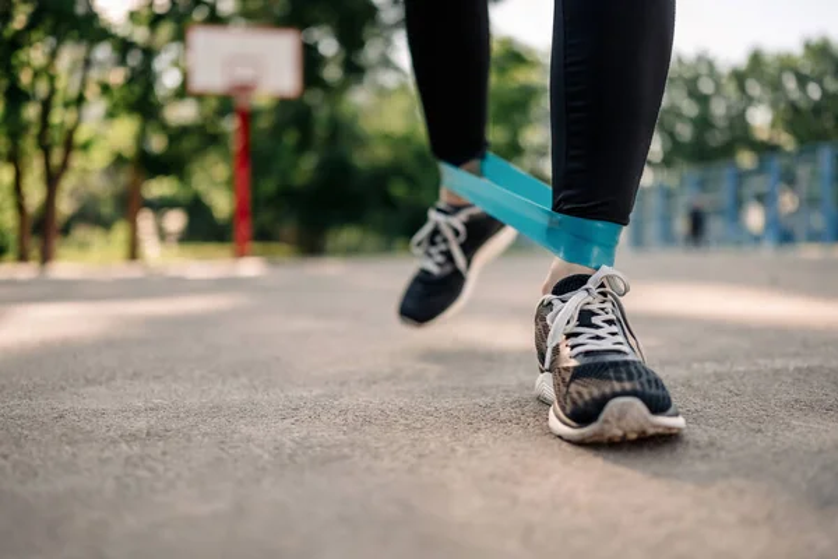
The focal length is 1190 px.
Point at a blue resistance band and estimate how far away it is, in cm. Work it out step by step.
Position in the image: (534, 213)
Edge pixels: (440, 164), (613, 256)
Size in pixels = √((613 − 440)² + (256 − 164)²) = 196 px
True size ≈ 18.7 cm
Depth = focal length × true size ÷ size in pixels = 1190 × 18.7 ÷ 196 = 113.5 cm
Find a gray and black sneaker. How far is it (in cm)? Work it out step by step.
Position in the image: (597, 365)
Edge pixels: (562, 280), (627, 439)
Size in pixels = √((627 − 562)² + (439 − 280)²) = 172 px
True size ≈ 13.6 cm
Depth = focal length × true size ÷ size in pixels = 1190 × 13.6 ÷ 172 = 94.1 cm
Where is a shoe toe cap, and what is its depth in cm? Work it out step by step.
Position in the image: (612, 387)
Edge pixels: (563, 393), (665, 386)
Size in pixels = √((665 − 563)² + (393 − 386)²) = 102 px
True size ≈ 7.7 cm
Depth = focal length × true size ÷ size in pixels = 1190 × 7.7 ÷ 102 = 89.8 cm
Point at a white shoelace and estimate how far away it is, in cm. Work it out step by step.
Position in the image: (602, 317)
Edge pixels: (545, 355), (627, 289)
Size in pixels = √((627 − 545)² + (355 − 289)²) = 105 px
True size ≈ 8.7 cm
Depth = focal length × true size ÷ size in pixels = 1190 × 8.7 ÷ 105 = 98.6 cm
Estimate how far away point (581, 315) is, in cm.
98.4
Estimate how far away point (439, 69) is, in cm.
131.2
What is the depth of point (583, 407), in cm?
89.2
